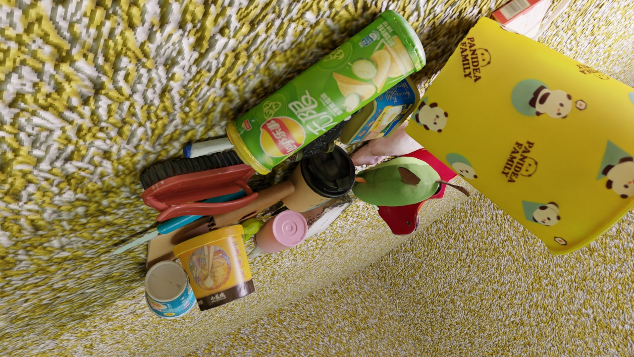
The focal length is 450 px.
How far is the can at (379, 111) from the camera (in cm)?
62.6
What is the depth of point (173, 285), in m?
0.77
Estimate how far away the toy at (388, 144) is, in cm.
82.6
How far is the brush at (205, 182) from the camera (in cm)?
54.6
